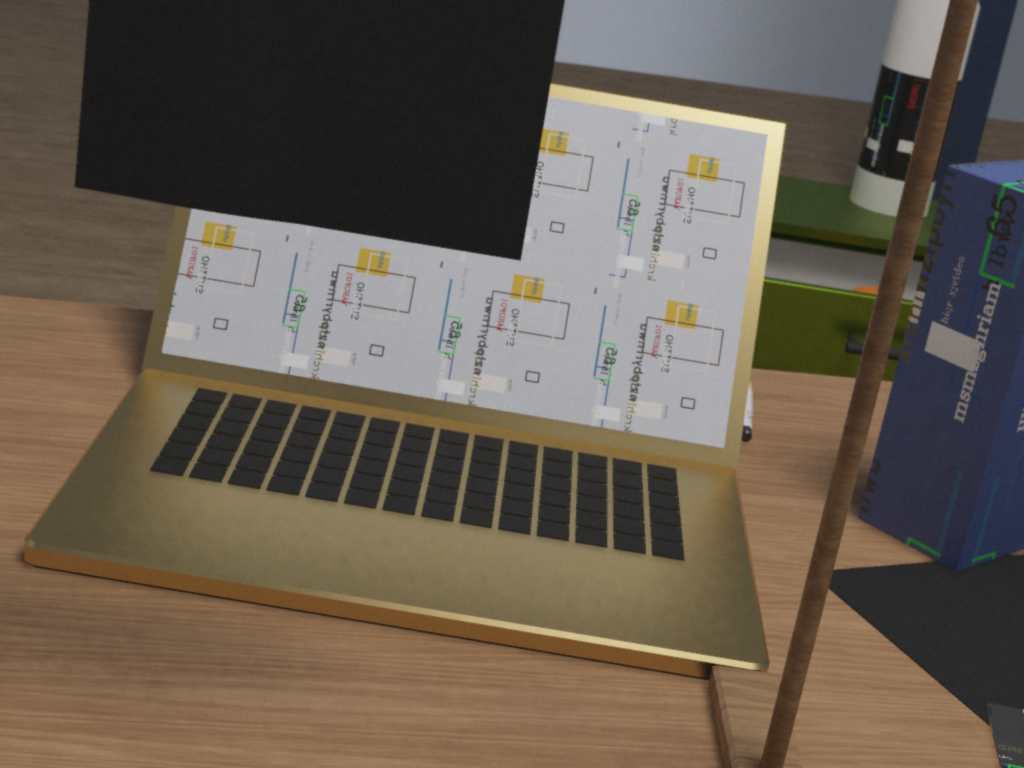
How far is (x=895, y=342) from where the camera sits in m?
1.730

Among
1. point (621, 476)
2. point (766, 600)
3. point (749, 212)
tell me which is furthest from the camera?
point (749, 212)

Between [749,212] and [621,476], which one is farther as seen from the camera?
[749,212]

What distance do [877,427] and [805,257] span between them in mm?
824

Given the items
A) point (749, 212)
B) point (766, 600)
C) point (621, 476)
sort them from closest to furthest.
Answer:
1. point (766, 600)
2. point (621, 476)
3. point (749, 212)

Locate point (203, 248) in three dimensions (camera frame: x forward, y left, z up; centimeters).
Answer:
(100.2, 17.3, 7.6)

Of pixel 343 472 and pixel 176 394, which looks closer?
pixel 343 472

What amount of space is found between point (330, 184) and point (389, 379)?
38.5cm

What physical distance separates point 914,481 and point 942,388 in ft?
0.179

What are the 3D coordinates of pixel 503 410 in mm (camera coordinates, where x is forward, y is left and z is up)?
(992, 5, -15)

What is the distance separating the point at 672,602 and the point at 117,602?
0.823 feet

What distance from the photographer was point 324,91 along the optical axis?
60.2 centimetres

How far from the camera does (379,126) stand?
1.988 feet

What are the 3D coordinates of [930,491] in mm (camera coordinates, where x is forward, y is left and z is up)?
(943, -220, -57)

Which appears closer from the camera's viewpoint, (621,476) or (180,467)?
(180,467)

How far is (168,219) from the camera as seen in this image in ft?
10.714

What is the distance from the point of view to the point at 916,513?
952 mm

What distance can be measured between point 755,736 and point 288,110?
31.9 cm

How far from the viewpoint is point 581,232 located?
1.014m

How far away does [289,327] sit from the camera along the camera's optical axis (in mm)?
995

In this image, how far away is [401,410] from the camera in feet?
3.246

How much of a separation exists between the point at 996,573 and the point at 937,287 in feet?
0.509

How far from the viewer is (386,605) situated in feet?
2.572
